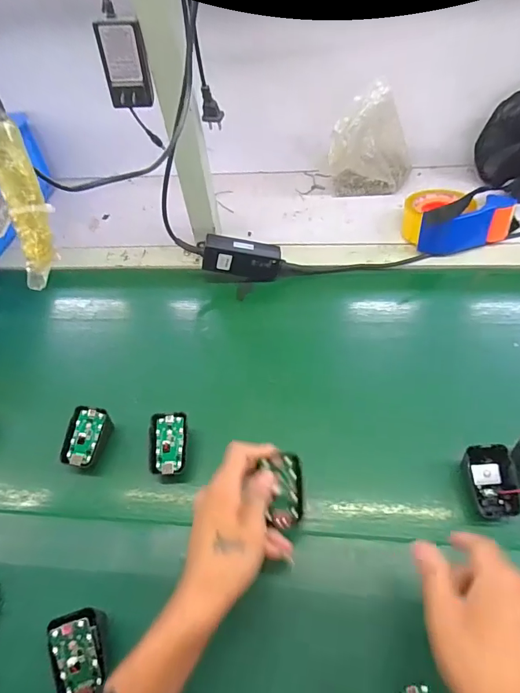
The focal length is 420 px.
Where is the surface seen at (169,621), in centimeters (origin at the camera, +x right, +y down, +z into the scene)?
(-6.7, 20.4, 31.1)

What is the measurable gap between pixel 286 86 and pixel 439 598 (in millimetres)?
983

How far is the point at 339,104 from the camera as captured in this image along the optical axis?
0.97 m

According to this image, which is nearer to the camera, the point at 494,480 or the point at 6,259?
the point at 494,480

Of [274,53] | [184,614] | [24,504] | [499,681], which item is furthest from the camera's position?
[274,53]

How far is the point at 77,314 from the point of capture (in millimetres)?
666

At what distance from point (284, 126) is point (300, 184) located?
0.26m

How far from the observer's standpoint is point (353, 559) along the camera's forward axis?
42.9 centimetres

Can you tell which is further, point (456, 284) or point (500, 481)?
point (456, 284)

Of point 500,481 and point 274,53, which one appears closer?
point 500,481

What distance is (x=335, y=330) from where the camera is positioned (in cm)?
71.8

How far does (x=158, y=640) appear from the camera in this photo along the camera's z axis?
30.5cm

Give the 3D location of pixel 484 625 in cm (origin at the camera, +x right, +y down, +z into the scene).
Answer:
(14.9, 18.5, 27.7)

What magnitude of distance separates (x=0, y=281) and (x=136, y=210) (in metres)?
0.28

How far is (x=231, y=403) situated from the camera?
70.3 centimetres

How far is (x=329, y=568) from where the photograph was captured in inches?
16.88

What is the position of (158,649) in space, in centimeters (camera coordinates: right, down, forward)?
(-7.3, 21.9, 30.2)

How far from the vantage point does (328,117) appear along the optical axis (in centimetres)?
97.8

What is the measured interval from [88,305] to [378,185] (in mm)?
555

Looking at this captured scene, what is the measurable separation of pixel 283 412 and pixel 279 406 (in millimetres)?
13

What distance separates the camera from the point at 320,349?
722 mm

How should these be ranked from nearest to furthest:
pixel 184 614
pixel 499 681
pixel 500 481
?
pixel 499 681 → pixel 184 614 → pixel 500 481

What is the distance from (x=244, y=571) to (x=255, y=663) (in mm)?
140
